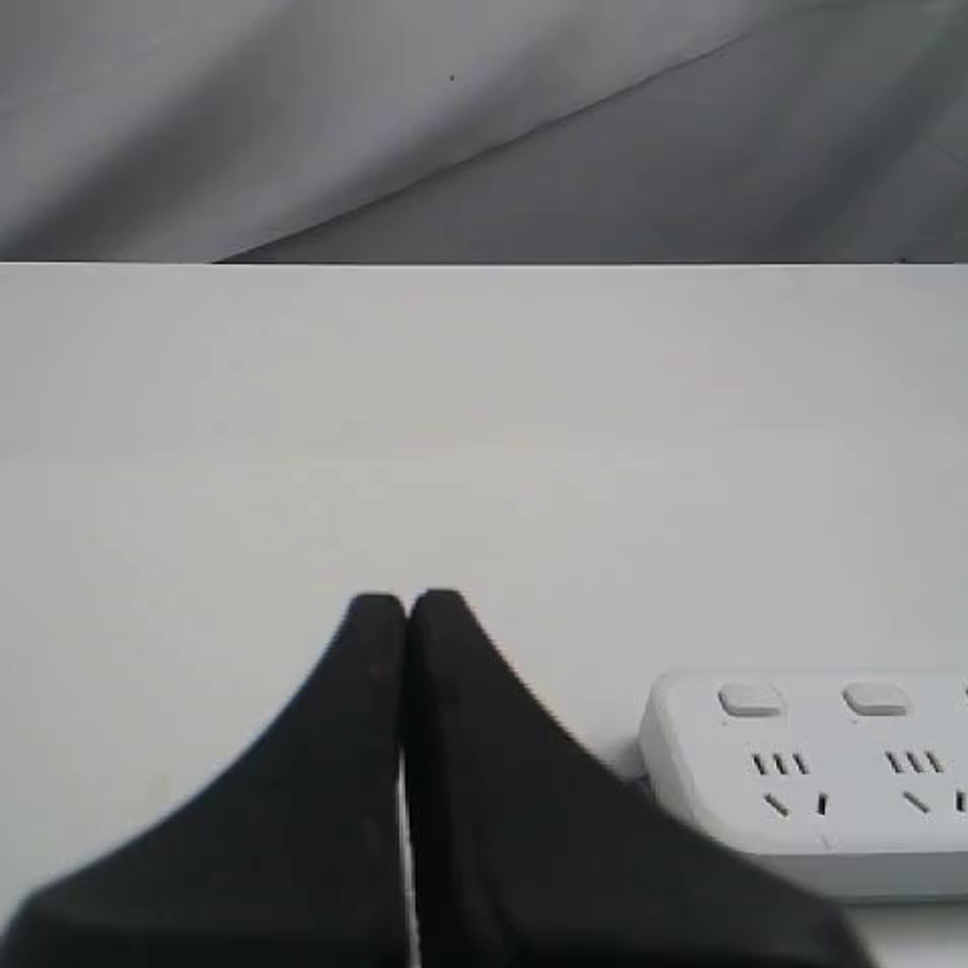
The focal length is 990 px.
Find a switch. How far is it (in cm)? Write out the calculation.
Location: (870, 696)
Endpoints: (845, 698), (906, 698)
Size in pixels = 906 − 845 = 61 px
Real size ≈ 2.0 cm
Distance from the camera = focal length × real size / size in pixels = 990 × 2.0 / 61 = 32.5 cm
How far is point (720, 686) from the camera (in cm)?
32.8
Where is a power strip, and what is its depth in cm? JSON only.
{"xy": [870, 785], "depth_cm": 29.6}
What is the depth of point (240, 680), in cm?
36.0
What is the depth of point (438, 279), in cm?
67.5
